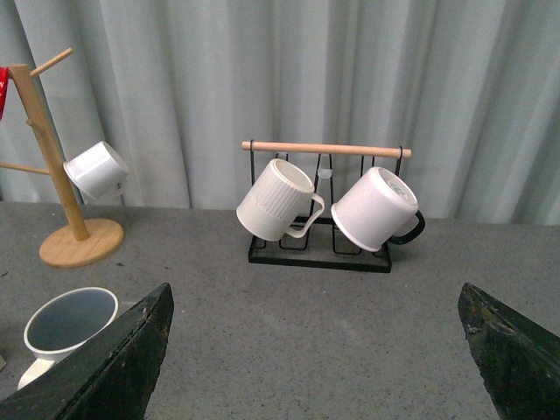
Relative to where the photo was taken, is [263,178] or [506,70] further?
[506,70]

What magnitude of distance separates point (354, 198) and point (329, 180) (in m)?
0.072

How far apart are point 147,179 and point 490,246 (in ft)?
2.094

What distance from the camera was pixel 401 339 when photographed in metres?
0.426

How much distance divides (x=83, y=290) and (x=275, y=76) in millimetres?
440

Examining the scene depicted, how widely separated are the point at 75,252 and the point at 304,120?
1.460 feet

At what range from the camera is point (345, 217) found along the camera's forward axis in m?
0.482

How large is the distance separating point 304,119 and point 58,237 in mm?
478

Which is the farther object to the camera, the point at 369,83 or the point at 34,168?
the point at 369,83

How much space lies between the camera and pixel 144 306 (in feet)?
0.278

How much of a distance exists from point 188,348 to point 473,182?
0.594 m

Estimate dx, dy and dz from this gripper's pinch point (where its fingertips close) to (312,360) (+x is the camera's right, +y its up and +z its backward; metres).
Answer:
(0.030, -0.147, -0.303)

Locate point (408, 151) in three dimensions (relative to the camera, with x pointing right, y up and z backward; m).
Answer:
(0.182, 0.089, -0.495)

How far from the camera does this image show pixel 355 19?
548mm

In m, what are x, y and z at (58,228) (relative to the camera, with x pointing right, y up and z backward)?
(-0.415, -0.027, -0.645)

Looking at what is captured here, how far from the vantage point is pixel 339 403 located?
1.175 feet

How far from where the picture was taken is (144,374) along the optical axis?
0.082m

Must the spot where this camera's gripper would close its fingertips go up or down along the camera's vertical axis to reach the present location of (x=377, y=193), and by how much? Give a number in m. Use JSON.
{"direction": "up", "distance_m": 0.049}

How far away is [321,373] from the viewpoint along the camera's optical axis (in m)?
0.388

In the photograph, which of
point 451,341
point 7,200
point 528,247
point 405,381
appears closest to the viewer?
point 405,381

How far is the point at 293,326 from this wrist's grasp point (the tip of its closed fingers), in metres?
0.366

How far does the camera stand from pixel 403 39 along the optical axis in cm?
53.3

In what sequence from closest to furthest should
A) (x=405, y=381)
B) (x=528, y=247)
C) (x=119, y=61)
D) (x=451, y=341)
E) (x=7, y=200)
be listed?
(x=405, y=381)
(x=451, y=341)
(x=119, y=61)
(x=528, y=247)
(x=7, y=200)

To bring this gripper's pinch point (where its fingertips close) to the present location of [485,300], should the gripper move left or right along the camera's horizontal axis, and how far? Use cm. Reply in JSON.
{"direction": "right", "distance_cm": 4.4}

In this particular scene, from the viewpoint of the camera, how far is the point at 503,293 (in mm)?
495

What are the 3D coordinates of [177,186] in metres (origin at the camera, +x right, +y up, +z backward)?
(-0.204, 0.054, -0.688)

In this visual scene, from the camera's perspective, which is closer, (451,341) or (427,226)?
(451,341)
